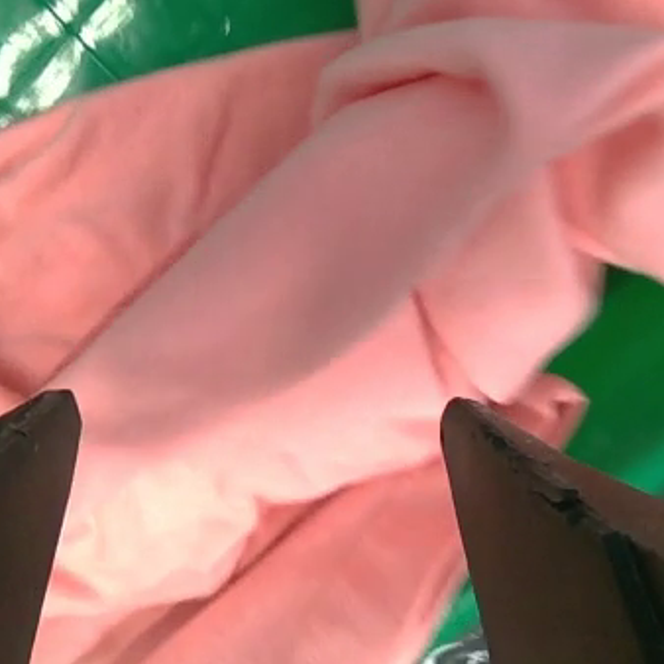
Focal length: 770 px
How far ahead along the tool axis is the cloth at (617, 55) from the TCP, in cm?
3.6 centimetres.
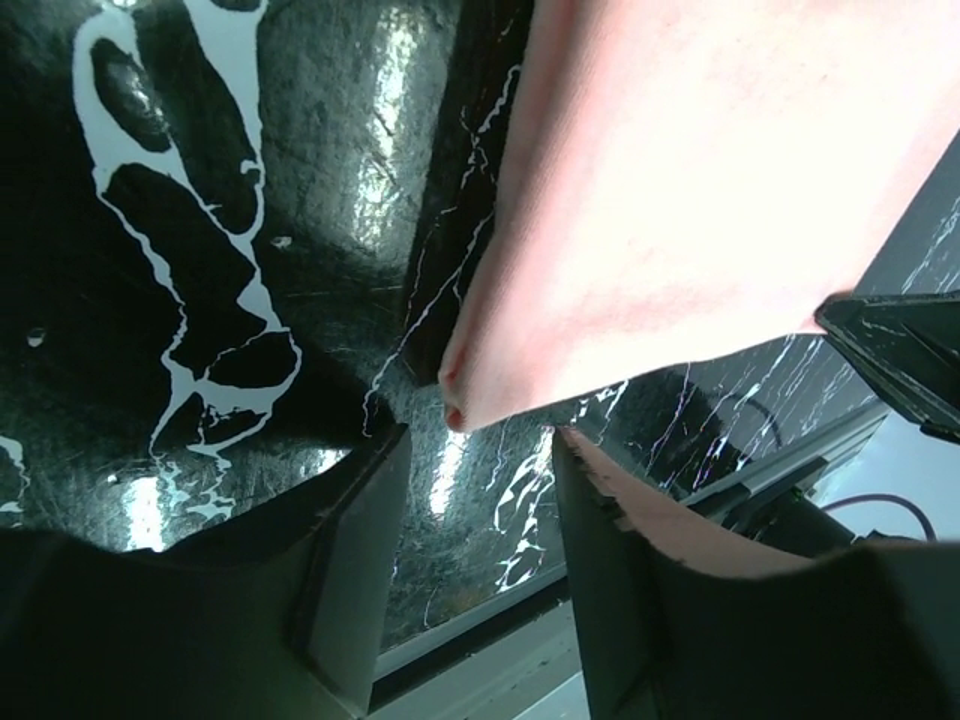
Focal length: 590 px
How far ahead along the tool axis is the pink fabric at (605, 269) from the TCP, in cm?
3.5 centimetres.
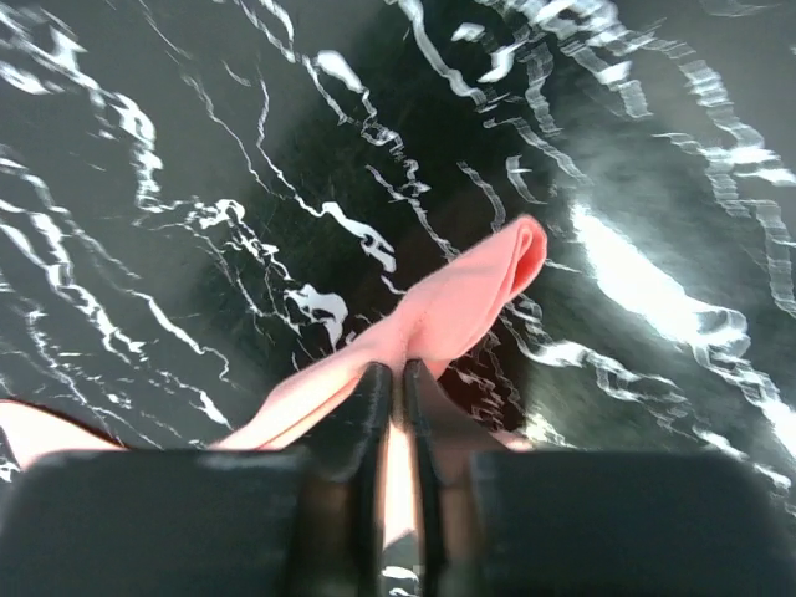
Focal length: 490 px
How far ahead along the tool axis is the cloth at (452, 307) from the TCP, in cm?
3.5 centimetres.
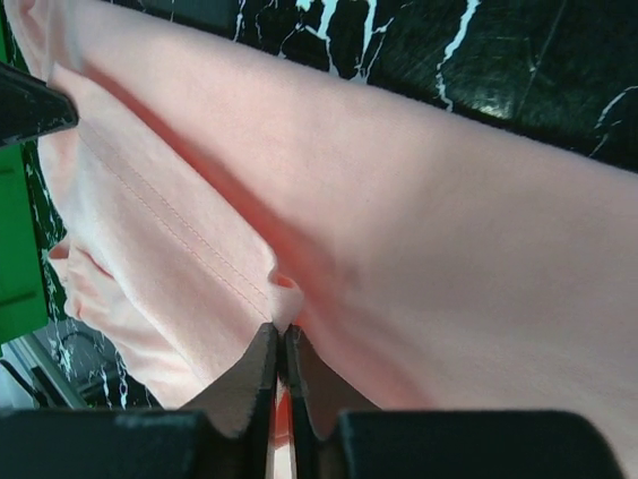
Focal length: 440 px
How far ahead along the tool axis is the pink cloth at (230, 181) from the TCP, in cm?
5.7 centimetres.
